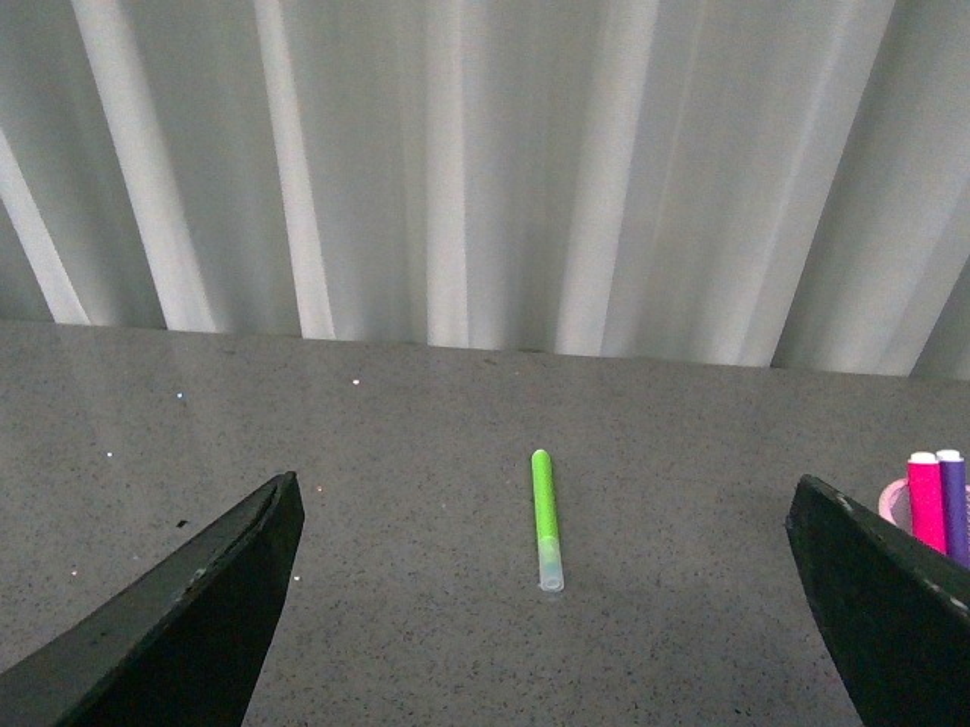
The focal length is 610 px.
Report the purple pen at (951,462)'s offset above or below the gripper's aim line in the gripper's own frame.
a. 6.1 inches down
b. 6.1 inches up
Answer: a
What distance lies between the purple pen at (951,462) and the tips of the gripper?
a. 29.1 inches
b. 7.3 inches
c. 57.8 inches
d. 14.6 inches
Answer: d
